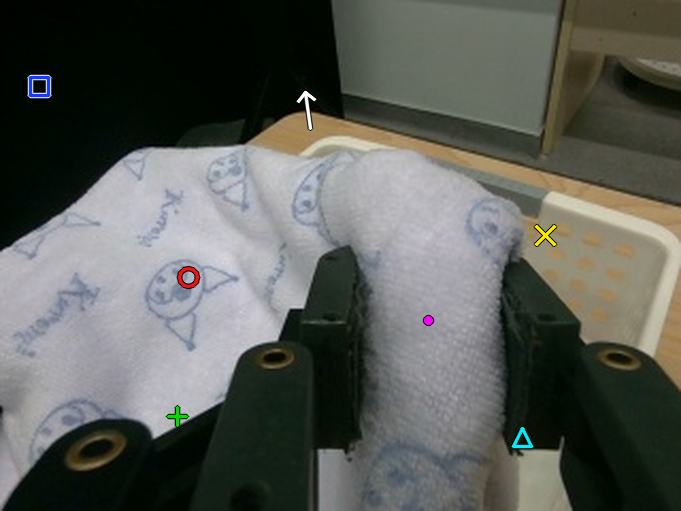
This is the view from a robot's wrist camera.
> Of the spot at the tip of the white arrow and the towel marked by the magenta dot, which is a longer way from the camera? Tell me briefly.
My answer is the spot at the tip of the white arrow.
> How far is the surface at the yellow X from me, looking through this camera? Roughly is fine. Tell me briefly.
The depth is 9 in.
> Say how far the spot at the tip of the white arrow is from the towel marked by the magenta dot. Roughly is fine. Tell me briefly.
Around 54 in, point to point.
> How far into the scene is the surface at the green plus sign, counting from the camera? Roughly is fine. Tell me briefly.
5 in, roughly.
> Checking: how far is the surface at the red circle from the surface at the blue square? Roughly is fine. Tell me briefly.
I'd say 40 in.
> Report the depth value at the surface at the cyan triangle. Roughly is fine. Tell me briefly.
I'd say 3 in.
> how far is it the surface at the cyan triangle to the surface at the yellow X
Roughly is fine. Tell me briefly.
Looks like 7 in.
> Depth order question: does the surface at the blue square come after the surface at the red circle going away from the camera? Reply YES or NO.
YES
